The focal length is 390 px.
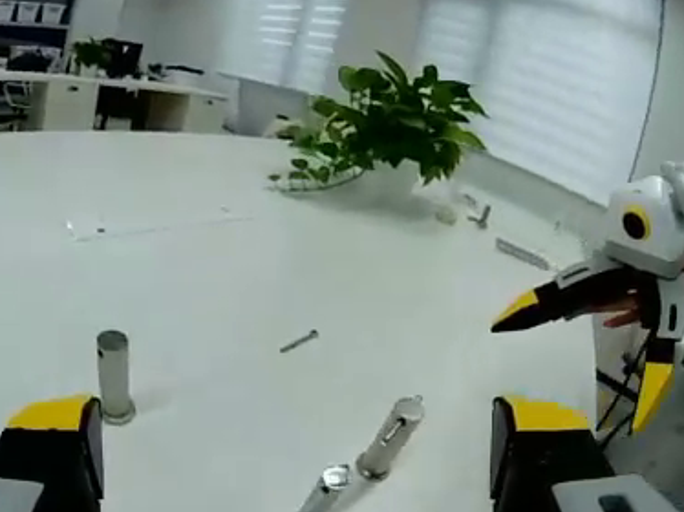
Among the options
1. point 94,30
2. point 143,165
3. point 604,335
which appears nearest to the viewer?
point 143,165

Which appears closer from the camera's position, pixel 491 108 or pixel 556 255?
pixel 556 255

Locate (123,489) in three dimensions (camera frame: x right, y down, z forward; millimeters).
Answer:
(-117, 136, 163)

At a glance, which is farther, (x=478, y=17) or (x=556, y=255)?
(x=478, y=17)

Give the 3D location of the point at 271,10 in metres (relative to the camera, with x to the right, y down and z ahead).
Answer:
(-0.607, -2.355, 3.112)

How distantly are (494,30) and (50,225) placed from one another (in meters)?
2.60

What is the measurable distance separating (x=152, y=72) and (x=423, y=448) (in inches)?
148.28

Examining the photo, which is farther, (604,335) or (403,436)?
(604,335)

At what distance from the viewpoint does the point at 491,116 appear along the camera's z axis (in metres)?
2.21

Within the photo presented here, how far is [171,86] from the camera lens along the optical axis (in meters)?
2.69

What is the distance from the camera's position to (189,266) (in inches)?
16.07

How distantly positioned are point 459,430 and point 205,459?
211 millimetres

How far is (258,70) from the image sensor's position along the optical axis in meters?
3.31

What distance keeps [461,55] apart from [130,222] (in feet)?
8.01

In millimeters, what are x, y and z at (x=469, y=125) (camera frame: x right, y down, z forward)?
(841, -823, 2302)

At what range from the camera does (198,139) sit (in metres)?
1.04

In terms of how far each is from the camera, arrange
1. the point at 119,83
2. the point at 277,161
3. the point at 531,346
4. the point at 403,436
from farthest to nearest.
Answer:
the point at 119,83 > the point at 277,161 > the point at 531,346 > the point at 403,436

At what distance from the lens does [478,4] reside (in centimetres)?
207.8

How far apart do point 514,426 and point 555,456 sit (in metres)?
0.02

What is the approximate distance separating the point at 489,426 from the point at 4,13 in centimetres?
523.0

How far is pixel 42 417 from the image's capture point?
7.2cm

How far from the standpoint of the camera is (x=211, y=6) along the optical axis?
3573mm

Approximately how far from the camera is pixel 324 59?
286.7 cm
